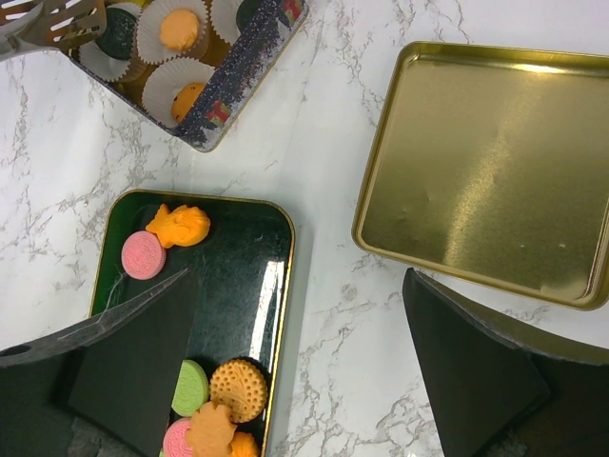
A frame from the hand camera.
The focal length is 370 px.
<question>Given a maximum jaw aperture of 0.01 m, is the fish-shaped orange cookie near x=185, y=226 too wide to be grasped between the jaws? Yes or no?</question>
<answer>yes</answer>
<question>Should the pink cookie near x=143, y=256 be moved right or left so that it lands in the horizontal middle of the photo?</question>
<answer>right</answer>
